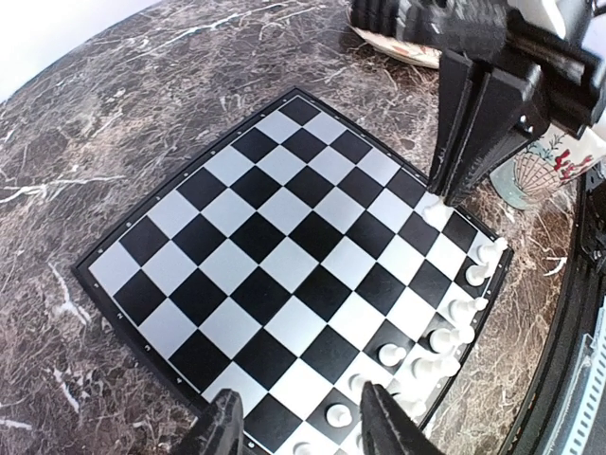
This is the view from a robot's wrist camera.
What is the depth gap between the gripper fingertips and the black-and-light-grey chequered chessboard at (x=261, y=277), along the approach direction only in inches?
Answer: 5.3 in.
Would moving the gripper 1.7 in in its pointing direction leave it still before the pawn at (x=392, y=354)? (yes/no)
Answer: Yes.
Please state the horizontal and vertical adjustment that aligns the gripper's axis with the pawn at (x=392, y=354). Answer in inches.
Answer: 2.6 in to the right and 3.2 in down.
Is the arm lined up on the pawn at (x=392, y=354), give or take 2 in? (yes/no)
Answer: No.
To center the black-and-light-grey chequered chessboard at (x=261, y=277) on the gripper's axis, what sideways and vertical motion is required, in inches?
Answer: 1.1 in to the left and 1.5 in down.
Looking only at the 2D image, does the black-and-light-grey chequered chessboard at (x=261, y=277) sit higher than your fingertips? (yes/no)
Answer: Yes.
